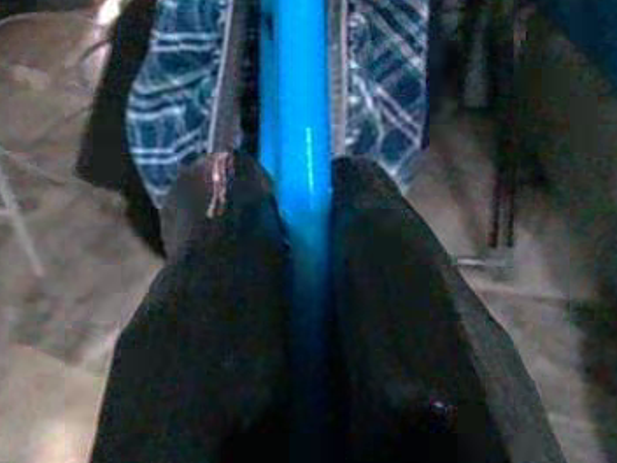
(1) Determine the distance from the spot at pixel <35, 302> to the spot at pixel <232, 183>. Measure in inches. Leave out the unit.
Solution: 50.6
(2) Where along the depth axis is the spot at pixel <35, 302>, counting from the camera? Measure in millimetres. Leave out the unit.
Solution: 1264
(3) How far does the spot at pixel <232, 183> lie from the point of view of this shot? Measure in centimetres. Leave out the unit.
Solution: 8.4
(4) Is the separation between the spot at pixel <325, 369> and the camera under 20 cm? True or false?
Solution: True.
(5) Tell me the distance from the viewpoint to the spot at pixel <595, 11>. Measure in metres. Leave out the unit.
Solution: 1.100
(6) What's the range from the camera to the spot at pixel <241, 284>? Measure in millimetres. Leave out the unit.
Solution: 67
